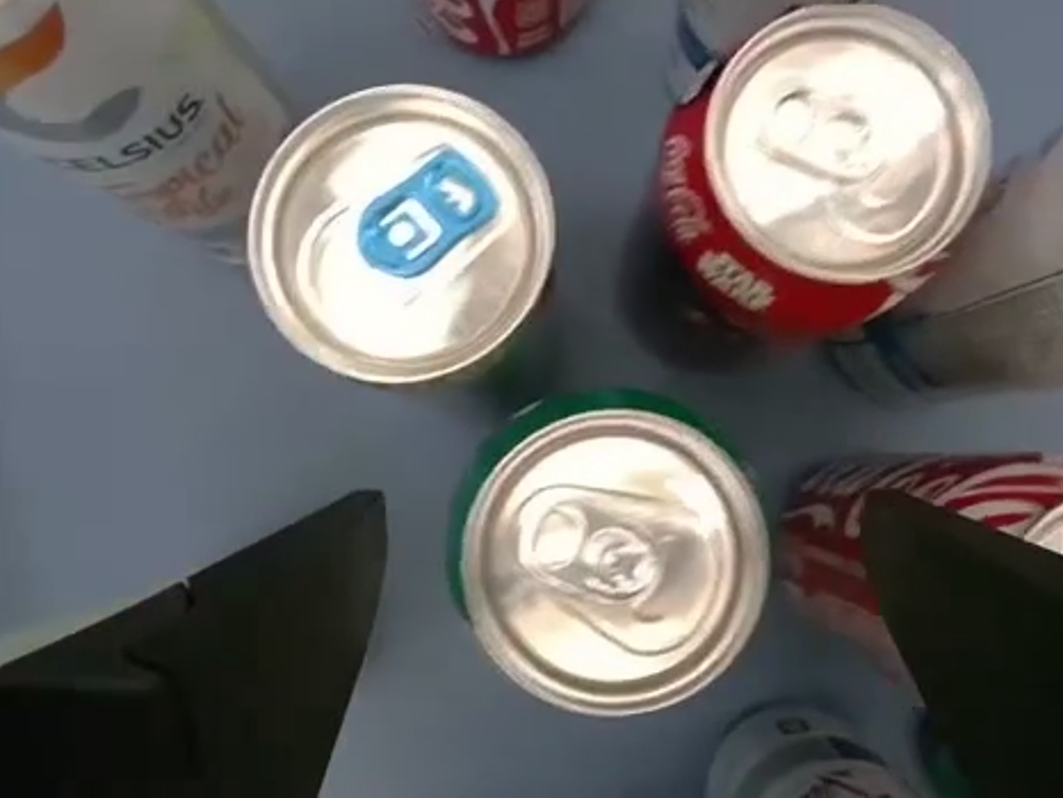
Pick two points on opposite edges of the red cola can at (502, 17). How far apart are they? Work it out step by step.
True size ≈ 4.9 cm
Edge pixels: (434, 17), (575, 17)
Size in pixels = 575 − 434 = 141 px
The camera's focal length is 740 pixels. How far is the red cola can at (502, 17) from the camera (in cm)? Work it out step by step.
Distance = focal length × true size ÷ size in pixels = 740 × 4.9 ÷ 141 = 25.7 cm
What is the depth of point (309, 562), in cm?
7.9
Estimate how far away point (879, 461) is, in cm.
21.9
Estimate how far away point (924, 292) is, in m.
0.196
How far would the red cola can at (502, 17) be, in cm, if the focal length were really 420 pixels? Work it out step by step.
Distance = focal length × true size ÷ size in pixels = 420 × 4.9 ÷ 141 = 14.6 cm
